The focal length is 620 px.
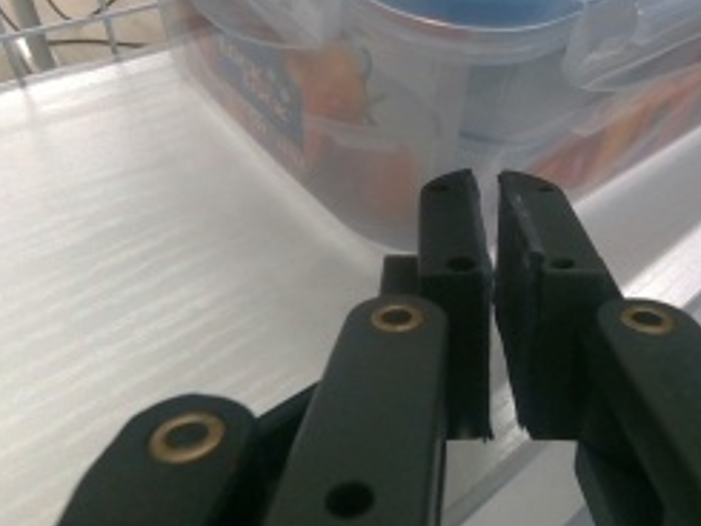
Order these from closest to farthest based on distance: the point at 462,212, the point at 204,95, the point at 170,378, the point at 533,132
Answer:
1. the point at 462,212
2. the point at 533,132
3. the point at 170,378
4. the point at 204,95

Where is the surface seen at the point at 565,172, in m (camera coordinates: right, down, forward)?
(0.056, -0.023, 0.154)

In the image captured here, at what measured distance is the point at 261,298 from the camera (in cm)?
17.9

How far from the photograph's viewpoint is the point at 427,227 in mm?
97

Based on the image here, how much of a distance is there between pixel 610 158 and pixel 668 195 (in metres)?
0.019

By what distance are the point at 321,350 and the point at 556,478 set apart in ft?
0.608

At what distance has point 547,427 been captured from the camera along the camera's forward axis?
0.087 meters

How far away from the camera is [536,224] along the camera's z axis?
0.299ft

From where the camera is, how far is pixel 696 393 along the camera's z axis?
0.057 m

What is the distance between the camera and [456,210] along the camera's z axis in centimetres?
10.2

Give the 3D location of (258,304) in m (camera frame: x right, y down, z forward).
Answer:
(-0.024, 0.011, 0.177)

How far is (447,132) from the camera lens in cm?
12.6

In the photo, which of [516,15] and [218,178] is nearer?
[516,15]

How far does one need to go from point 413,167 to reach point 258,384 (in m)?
0.064

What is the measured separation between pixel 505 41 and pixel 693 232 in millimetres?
78

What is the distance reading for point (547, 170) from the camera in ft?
0.488

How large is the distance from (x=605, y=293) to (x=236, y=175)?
0.157 meters

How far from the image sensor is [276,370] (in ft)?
0.524

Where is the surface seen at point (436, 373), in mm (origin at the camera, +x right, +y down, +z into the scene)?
(9, 12, 65)

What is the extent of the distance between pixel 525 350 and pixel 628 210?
94 millimetres

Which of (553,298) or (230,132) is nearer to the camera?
(553,298)

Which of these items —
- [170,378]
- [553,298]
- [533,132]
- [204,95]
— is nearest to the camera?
[553,298]

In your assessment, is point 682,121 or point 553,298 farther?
point 682,121
